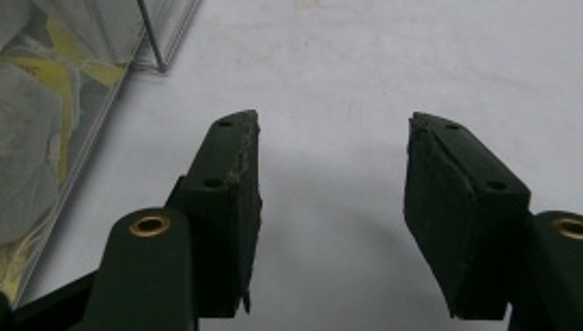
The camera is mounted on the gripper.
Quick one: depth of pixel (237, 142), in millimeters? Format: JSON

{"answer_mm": 87}

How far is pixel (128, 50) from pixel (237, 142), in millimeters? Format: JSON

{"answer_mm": 70}

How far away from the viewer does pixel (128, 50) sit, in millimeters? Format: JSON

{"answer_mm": 138}

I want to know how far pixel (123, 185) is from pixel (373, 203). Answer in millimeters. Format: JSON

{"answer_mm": 66}

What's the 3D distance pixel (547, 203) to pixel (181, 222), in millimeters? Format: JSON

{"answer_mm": 98}

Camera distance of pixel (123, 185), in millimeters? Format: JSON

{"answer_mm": 125}

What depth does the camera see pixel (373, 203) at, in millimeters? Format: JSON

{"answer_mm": 122}

